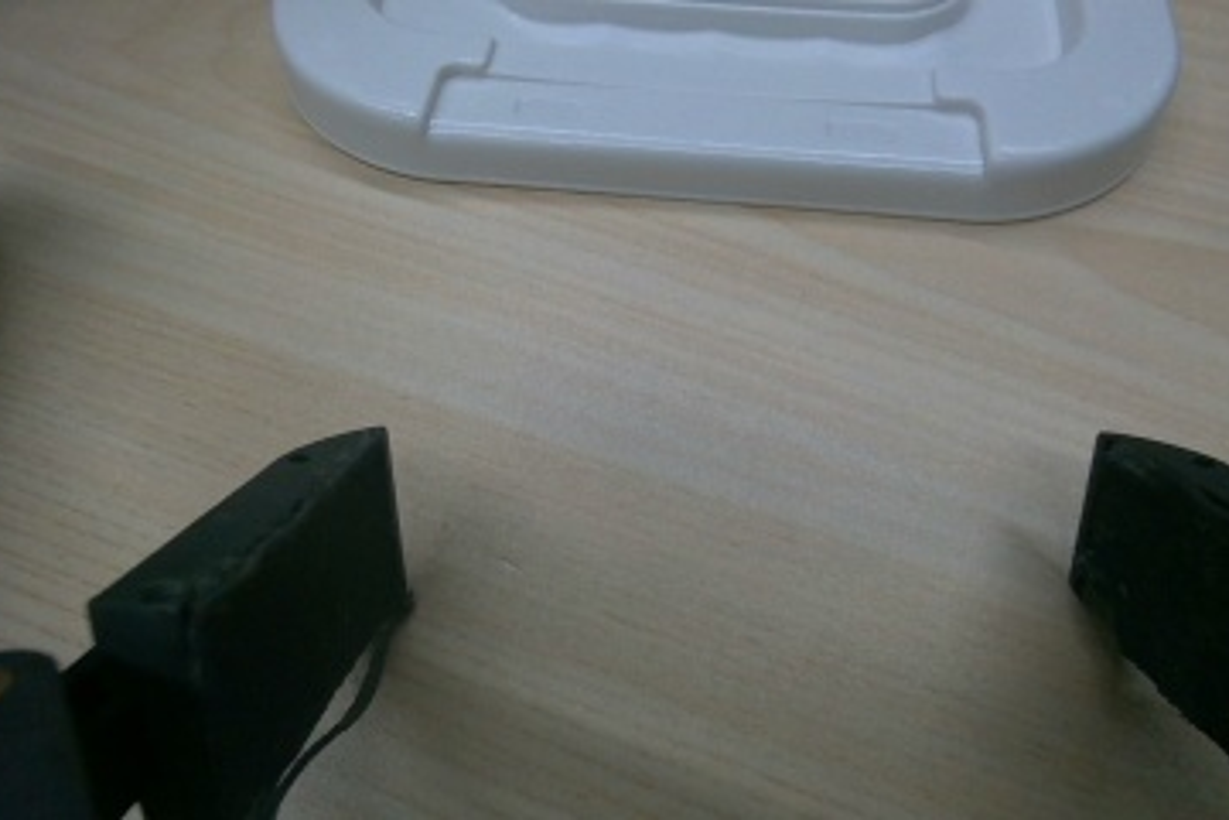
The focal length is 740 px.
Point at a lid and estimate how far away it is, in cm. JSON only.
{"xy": [735, 93], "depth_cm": 13.1}
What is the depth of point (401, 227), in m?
0.127
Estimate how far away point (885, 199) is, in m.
0.128
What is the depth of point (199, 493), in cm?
10.4
